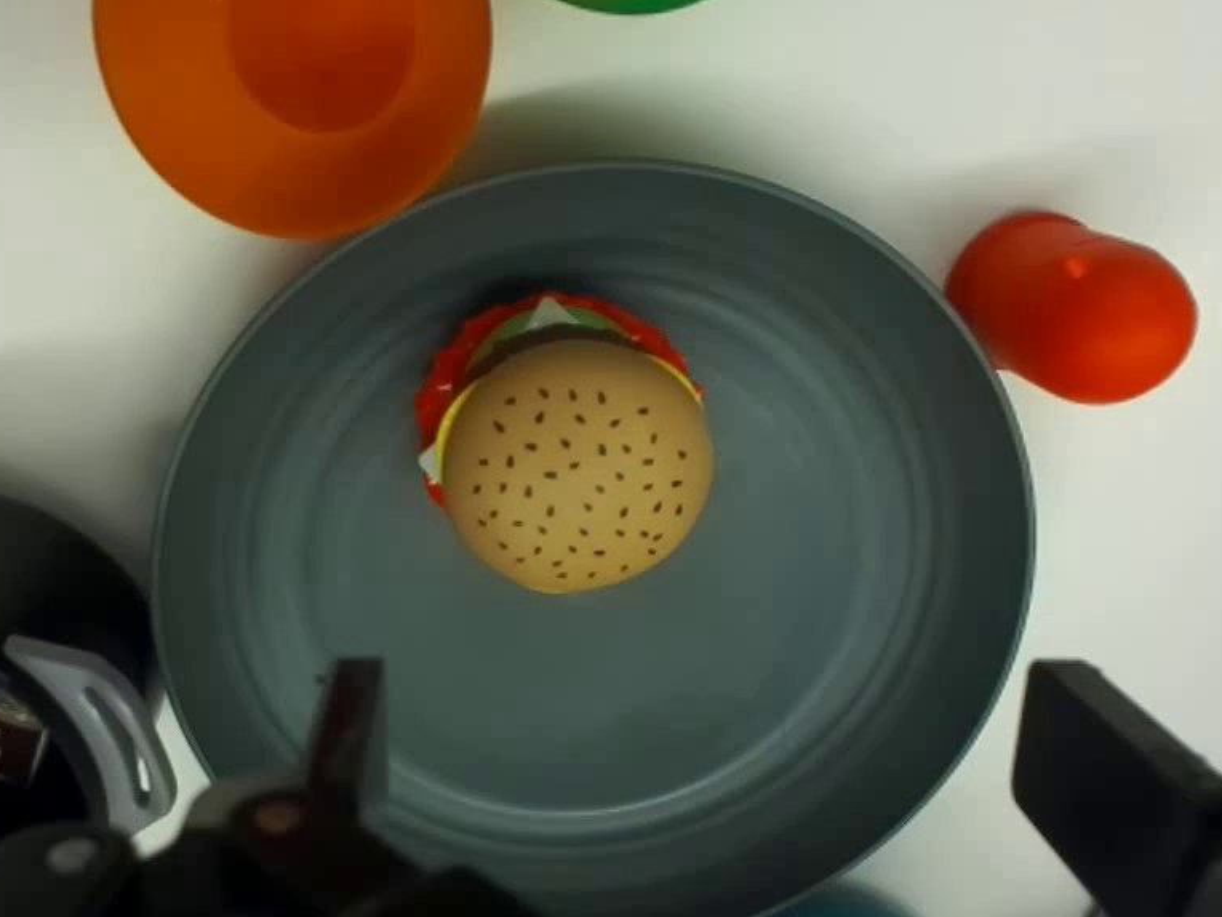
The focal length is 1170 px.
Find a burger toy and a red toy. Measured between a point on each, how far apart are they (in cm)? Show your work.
Burger toy: pixel (578, 468), depth ≈ 28.0 cm
Red toy: pixel (1075, 304), depth ≈ 28.6 cm
Gap in the image plane ≈ 12.8 cm
Depth gap = 28.6 − 28.0 = 0.6 cm
Straight-line distance = √(gap in the image plane² + depth gap²) = √(12.8² + 0.6²) = 12.8 cm
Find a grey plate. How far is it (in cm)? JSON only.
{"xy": [802, 658], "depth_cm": 38.0}
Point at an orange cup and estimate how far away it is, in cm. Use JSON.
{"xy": [296, 98], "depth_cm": 30.7}
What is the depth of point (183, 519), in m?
0.32
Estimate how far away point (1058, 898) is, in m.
0.44
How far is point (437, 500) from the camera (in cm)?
33.2
